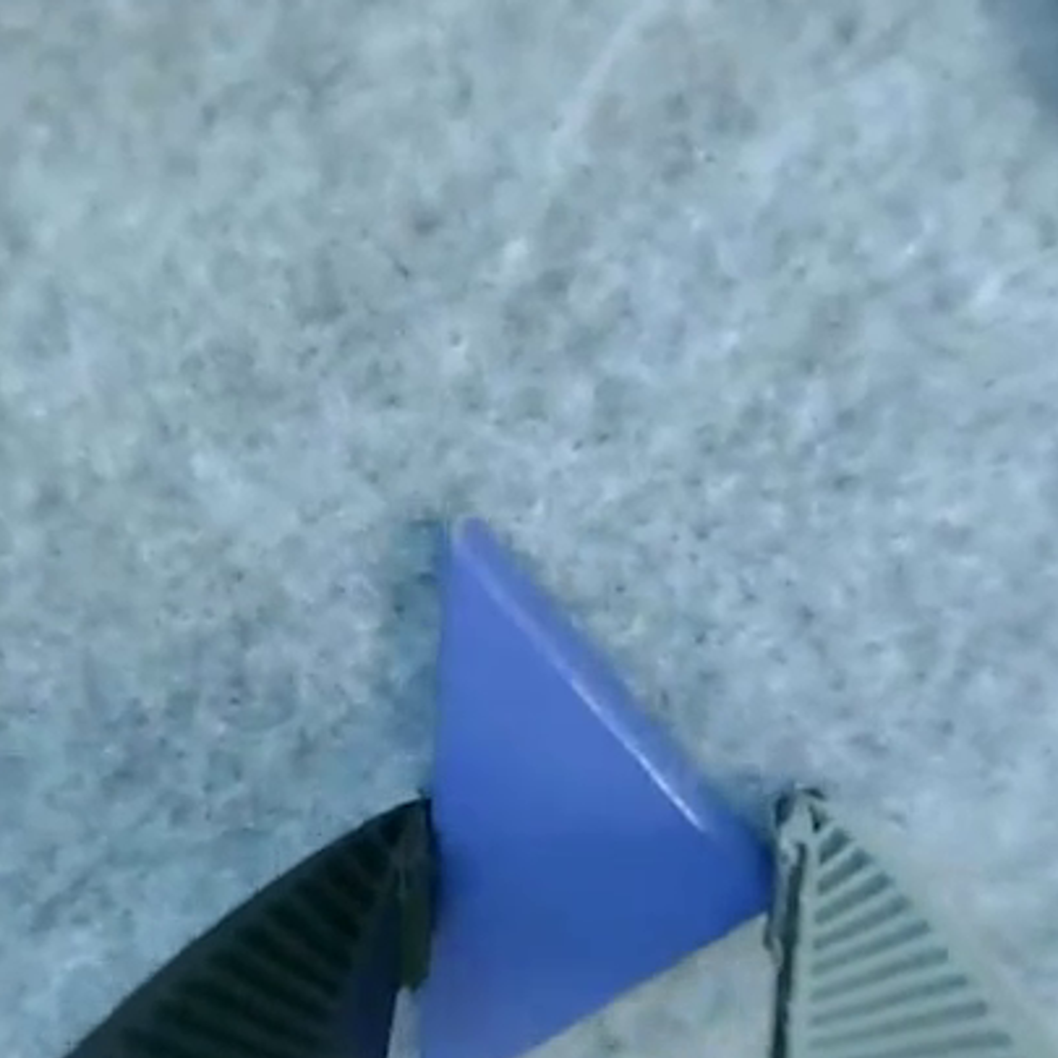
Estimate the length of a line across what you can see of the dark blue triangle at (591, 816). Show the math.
True span ≈ 3.1 cm
Endpoints: (431, 811), (750, 821)
Apparent span = √((750 - 431)² + (821 - 811)²) = 319 px
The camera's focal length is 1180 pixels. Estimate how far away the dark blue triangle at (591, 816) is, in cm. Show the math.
Depth = focal length × true span / apparent span = 1180 × 3.1 / 319 = 11.5 cm
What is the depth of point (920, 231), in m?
0.094
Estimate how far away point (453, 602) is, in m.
0.105
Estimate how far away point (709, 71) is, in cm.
8.9
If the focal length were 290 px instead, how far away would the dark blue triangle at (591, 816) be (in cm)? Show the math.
Depth = focal length × true span / apparent span = 290 × 3.1 / 319 = 2.8 cm
